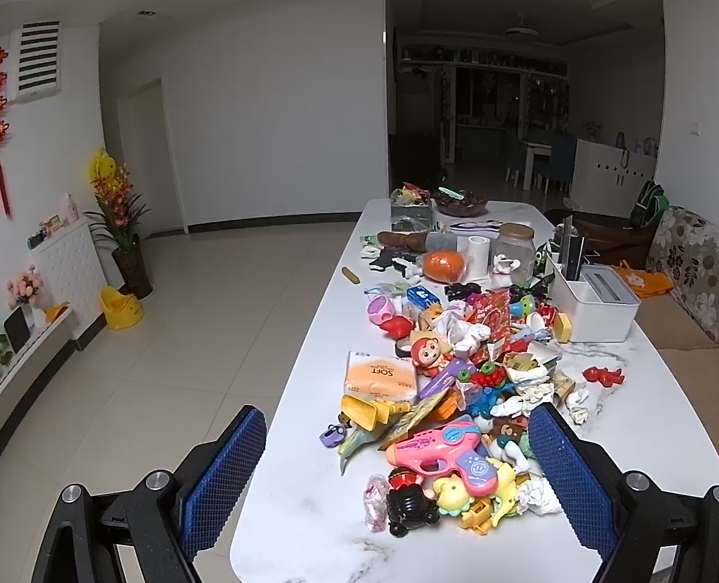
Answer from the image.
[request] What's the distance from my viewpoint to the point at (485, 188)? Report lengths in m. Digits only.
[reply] 4.8
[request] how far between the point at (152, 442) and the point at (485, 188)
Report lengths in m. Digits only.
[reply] 5.0
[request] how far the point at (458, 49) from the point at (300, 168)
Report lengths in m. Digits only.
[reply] 4.6
